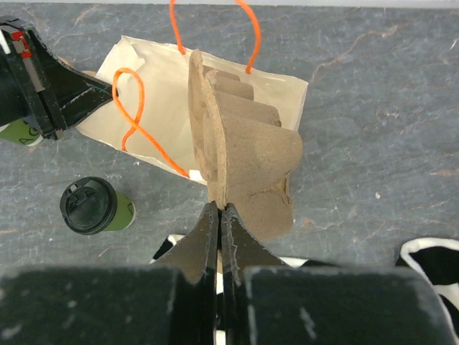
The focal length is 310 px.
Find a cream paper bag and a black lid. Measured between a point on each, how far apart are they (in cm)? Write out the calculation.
Cream paper bag: pixel (152, 58), depth ≈ 35.7 cm
Black lid: pixel (88, 201), depth ≈ 46.9 cm
Gap in the image plane ≈ 21.3 cm
Depth gap = 46.9 − 35.7 = 11.2 cm
Total distance = √(gap in the image plane² + depth gap²) = √(21.3² + 11.2²) = 24.1 cm
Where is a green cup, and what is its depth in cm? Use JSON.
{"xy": [18, 133], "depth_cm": 59.4}
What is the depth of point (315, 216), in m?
0.525
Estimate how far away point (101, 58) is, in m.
0.680
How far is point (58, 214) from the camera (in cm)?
60.4
